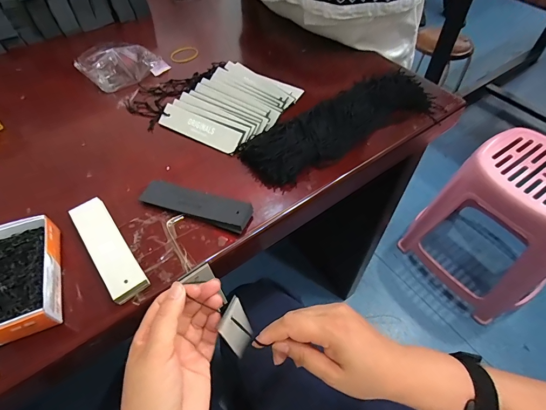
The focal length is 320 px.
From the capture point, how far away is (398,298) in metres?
1.052

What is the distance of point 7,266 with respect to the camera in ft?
1.015

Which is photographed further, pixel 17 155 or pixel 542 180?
pixel 542 180

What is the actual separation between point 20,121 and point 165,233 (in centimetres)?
30.8

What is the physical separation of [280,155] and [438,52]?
1244mm

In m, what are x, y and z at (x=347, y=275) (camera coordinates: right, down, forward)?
(0.236, 0.226, 1.033)

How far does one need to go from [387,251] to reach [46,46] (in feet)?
3.577

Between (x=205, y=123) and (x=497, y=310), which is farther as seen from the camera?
(x=497, y=310)

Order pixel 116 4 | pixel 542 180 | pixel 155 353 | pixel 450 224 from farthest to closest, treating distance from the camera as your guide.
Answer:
pixel 450 224, pixel 542 180, pixel 116 4, pixel 155 353

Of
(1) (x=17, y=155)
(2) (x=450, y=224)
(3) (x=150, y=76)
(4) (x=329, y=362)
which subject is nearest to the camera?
(4) (x=329, y=362)

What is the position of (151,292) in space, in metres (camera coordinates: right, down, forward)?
(-0.117, 0.084, 0.313)

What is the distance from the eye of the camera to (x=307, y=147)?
1.309 feet

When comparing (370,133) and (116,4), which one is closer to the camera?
(370,133)

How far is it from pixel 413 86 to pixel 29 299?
54.1 centimetres

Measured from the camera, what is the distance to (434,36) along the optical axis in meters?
1.407

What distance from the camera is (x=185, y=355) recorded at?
27.9 centimetres

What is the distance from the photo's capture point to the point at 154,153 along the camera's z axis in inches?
16.75

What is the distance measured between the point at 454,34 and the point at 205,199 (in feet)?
4.270

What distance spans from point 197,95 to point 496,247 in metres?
1.175

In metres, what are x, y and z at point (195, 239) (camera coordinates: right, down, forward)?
(-0.084, 0.037, 0.349)

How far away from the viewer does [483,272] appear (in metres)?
1.117

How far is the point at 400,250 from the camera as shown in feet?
3.755

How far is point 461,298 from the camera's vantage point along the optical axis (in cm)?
104.6
